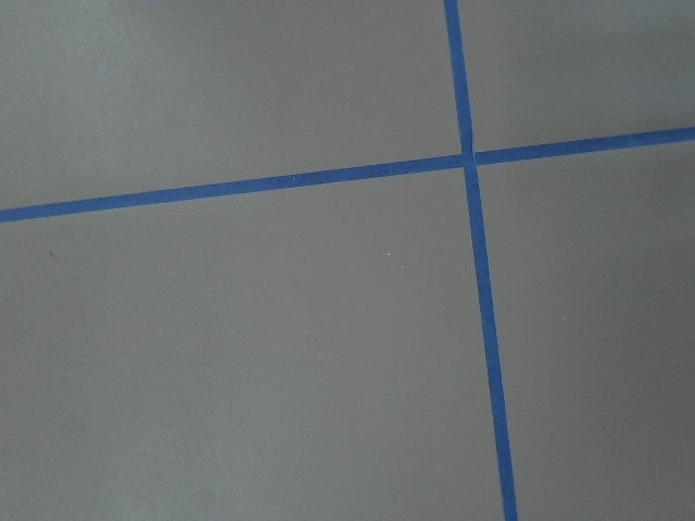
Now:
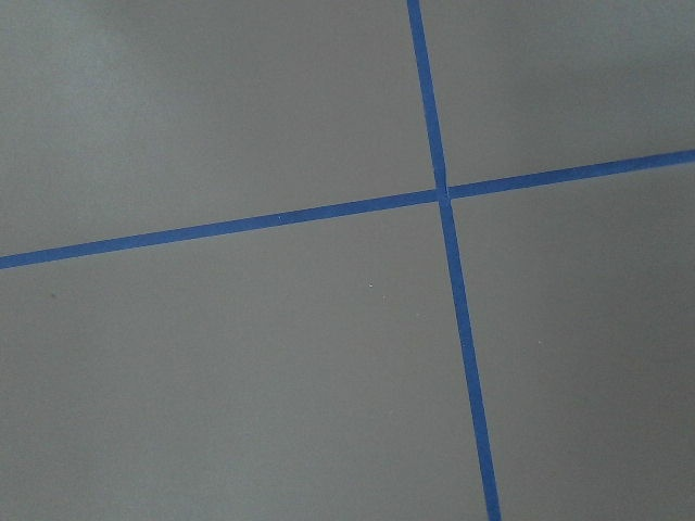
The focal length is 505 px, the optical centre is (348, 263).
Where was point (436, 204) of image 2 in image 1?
[461, 170]
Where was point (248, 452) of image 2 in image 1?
[253, 423]
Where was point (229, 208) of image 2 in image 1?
[241, 167]
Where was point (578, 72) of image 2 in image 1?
[617, 35]
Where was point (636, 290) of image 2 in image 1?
[667, 268]
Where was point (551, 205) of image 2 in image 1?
[582, 176]
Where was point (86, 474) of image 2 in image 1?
[82, 442]
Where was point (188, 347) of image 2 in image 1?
[193, 313]
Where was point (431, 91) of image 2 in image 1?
[460, 50]
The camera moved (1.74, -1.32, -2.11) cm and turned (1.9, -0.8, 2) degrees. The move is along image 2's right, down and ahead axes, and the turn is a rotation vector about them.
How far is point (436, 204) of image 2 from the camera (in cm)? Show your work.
Match in image 1: (461, 170)
Lens distortion: small
Corrected for the turn = (461, 170) rotated by (-1.9, 0.8, -2) degrees = (465, 183)
Shift in x = 465 − 436 = 29 px
Pixels from centre = 465 − 348 = 117 px
Depth = (focal length × move right − pixels from centre × move ahead) ÷ shift = (505 × 1.74 − 117 × (-2.11)) ÷ 29 = (878.7 − (-246.87)) ÷ 29 = 1125.57 ÷ 29 = 38.8 cm
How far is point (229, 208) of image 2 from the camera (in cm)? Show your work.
Match in image 1: (241, 167)
Lens distortion: small
Corrected for the turn = (241, 167) rotated by (-1.9, 0.8, -2) degrees = (246, 188)
Shift in y = 188 − 208 = -20 px
Pixels from centre = 188 − 263 = -75 px
Depth = (focal length × move down − pixels from centre × move ahead) ÷ shift = (505 × (-1.32) − (-75) × (-2.11)) ÷ (-20) = (-666.6 − 158.25) ÷ (-20) = -824.85 ÷ (-20) = 41.2 cm
